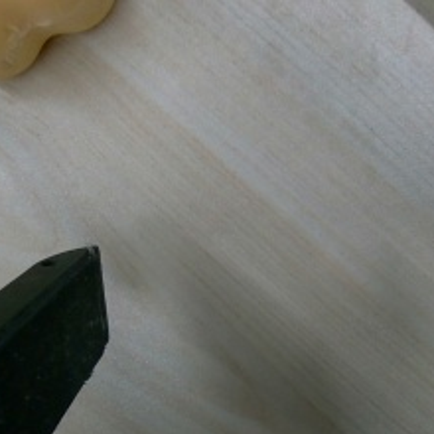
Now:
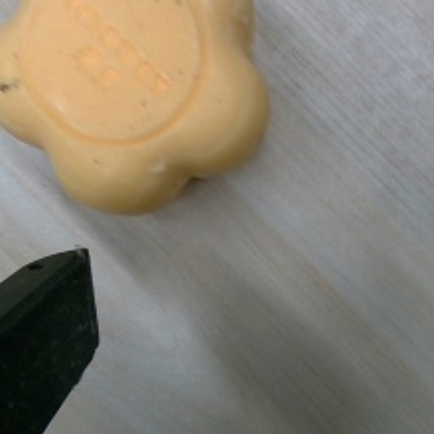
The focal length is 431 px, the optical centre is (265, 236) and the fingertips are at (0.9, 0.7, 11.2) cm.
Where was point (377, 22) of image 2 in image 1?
out of view
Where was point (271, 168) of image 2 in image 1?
[141, 32]
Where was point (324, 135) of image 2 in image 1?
out of view
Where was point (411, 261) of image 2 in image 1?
[305, 126]
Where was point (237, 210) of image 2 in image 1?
[109, 82]
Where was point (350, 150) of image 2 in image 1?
[226, 6]
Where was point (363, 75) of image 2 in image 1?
out of view
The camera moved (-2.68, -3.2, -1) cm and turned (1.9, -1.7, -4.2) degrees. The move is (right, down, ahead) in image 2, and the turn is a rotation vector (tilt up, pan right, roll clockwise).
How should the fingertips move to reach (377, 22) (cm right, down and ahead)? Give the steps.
Same point in image 1: out of view, so can't triangulate
Estimated depth ≈ 12.1 cm
Right of the camera = (x − centre x) × depth ÷ focal length = (377 − 265) × 12.1 ÷ 431 = 3.1 cm
Down from the camera = (y − centre y) × depth ÷ focal length = (22 − 236) × 12.1 ÷ 431 = -6.0 cm
Offset = (right, down, depth) − fingertips = (3.1, -6.0, 12.1) − (0.9, 0.7, 11.2) = (2.2, -6.7, 0.9) cm
Between the fingers? no
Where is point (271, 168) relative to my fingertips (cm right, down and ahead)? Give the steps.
Same point in image 1: (141, 32)
Lens distortion: small
Without the rotation = (141, 32) rotated by (-1.9, 1.7, 4.2) degrees = (171, 43)
Parallax in y = 43 − 168 = -125 px
Pixels from centre = 43 − 236 = -193 px
Depth = (focal length × move down − pixels from centre × move ahead) ÷ parallax = (431 × (-3.2) − (-193) × (-1)) ÷ (-125) = (-1379.2 − 193) ÷ (-125) = -1572.2 ÷ (-125) = 12.6 cm
Right of the camera = (x − centre x) × depth ÷ focal length = (271 − 265) × 12.6 ÷ 431 = 0.2 cm
Down from the camera = (y − centre y) × depth ÷ focal length = (168 − 236) × 12.6 ÷ 431 = -2.0 cm
Offset = (right, down, depth) − fingertips = (0.2, -2.0, 12.6) − (0.9, 0.7, 11.2) = (-0.7, -2.7, 1.4) cm
Between the fingers? no
